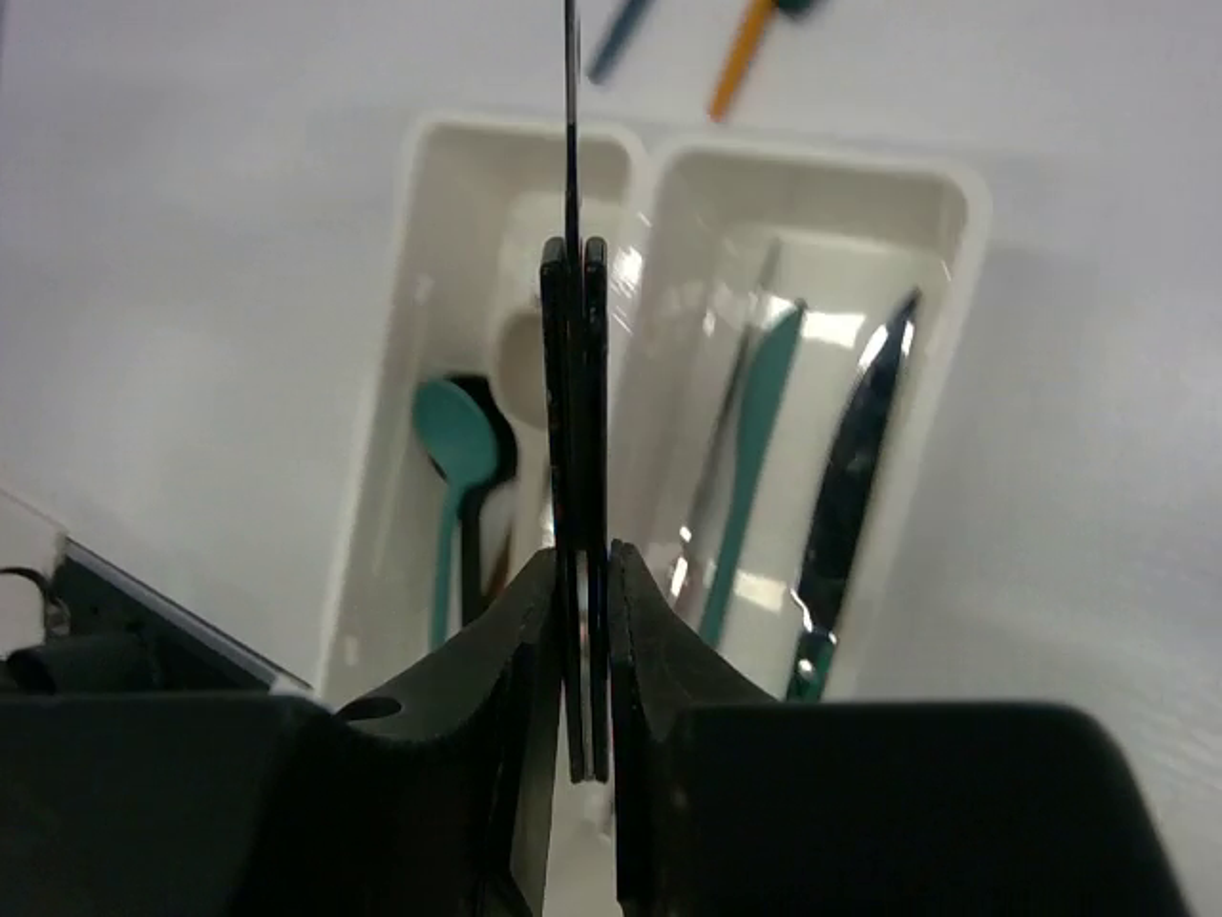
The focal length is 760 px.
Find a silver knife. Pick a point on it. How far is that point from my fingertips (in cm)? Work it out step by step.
Where the fingertips would meet: pixel (588, 561), depth ~ 14.9 cm
Silver knife: pixel (850, 478), depth ~ 25.3 cm
Forward = object depth - fingertip depth = 25.3 - 14.9 = 10.4 cm
Right of the fingertips ~ 8.4 cm
Down from the fingertips ~ -1.4 cm
Total distance = sqrt(forward**2 + right**2 + down**2) = sqrt(10.4**2 + 8.4**2 + (-1.4)**2) = 13.4 cm
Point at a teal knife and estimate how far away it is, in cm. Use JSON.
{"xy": [755, 440], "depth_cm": 26.9}
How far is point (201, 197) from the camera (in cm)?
40.8
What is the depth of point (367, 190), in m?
0.35
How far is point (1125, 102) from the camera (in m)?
0.22
